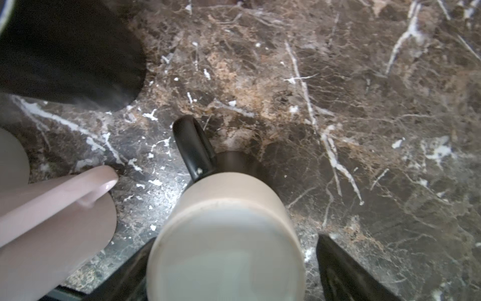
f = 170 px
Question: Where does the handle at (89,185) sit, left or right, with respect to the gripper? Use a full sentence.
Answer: Measured against the claw, the handle at (89,185) lies left.

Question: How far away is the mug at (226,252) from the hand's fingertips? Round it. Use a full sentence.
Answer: From the end effector fingertips to the mug at (226,252) it is 0.03 metres.

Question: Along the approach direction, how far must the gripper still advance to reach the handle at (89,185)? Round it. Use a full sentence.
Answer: The along-axis distance from the fingertips to the handle at (89,185) works out to 0.04 metres.

